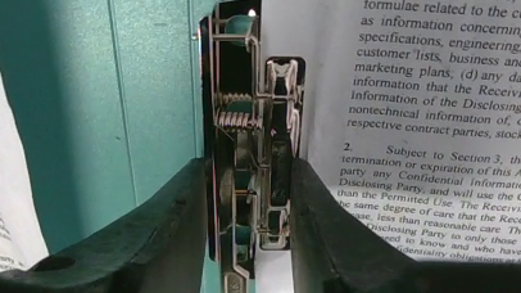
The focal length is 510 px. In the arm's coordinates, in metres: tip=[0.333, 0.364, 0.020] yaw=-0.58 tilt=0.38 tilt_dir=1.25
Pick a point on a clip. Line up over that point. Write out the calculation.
Clip: at (247, 102)
Spot straight below the gripper: (248, 173)
Error right in the picture ~ 0.000 m
Error up in the picture ~ 0.025 m
Picture right, in the arm's axes = (cos(yaw), sin(yaw)) = (cos(-0.58), sin(-0.58)) = (0.836, -0.548)
Picture up, in the arm's axes = (-sin(yaw), cos(yaw)) = (0.548, 0.836)
Move = error right * picture right + error up * picture up = 0.000 * (0.836, -0.548) + 0.025 * (0.548, 0.836) = (0.014, 0.021) m
Target = tip + move = (0.333, 0.364) + (0.014, 0.021) = (0.347, 0.385) m
Length of the move = sqrt(0.014**2 + 0.021**2) = 0.025 m
Lined up before moving (within 0.02 m)? 0.025 >= 0.02, so no
